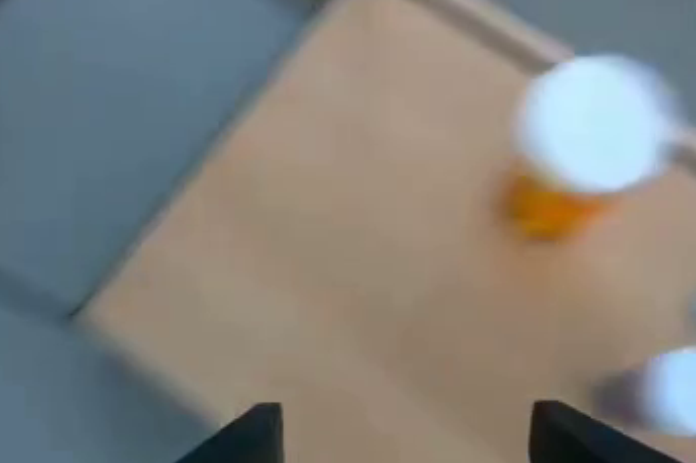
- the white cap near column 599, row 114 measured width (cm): 4.8
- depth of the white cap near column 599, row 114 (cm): 20.5
